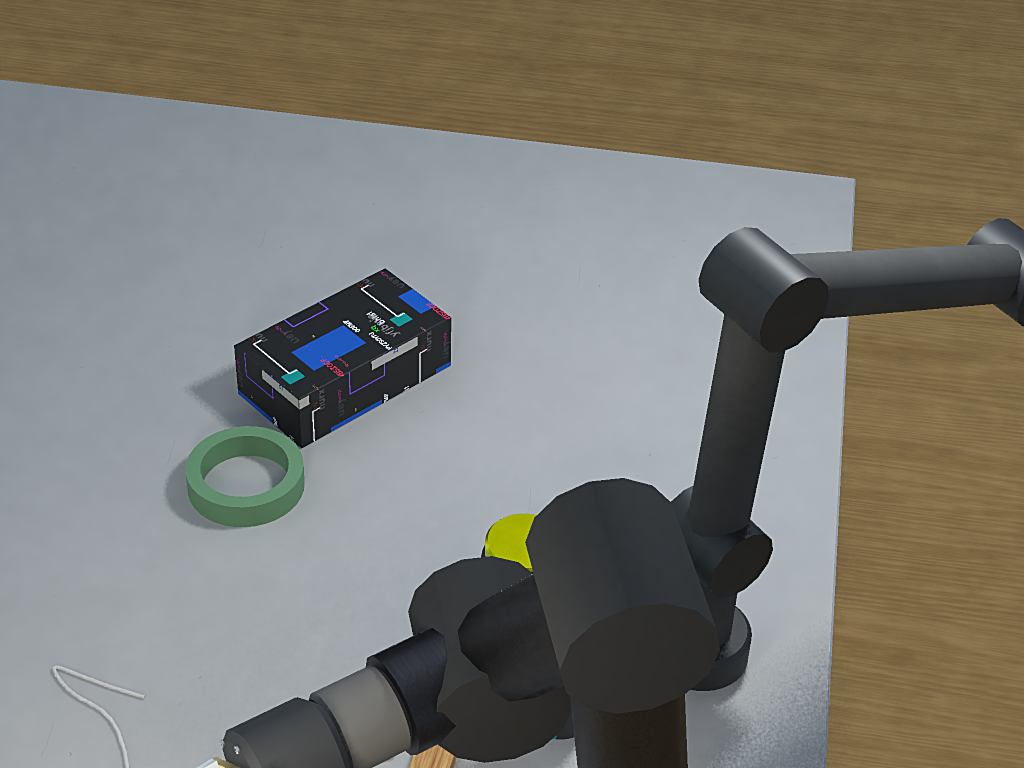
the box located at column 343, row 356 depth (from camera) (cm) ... 174
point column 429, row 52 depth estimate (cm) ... 389
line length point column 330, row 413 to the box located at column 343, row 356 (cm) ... 5
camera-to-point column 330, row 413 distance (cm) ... 174
